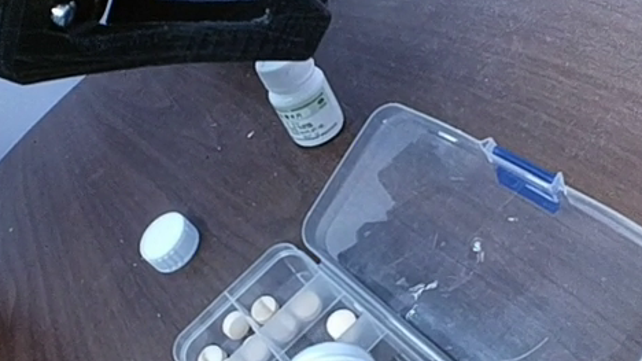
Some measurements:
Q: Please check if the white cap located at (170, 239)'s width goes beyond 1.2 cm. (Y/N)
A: Y
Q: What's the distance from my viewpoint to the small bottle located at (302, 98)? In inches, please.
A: about 8.4 in
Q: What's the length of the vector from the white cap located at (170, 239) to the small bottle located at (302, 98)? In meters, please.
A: about 0.093 m
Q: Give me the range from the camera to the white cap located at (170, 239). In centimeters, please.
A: about 21.9 cm
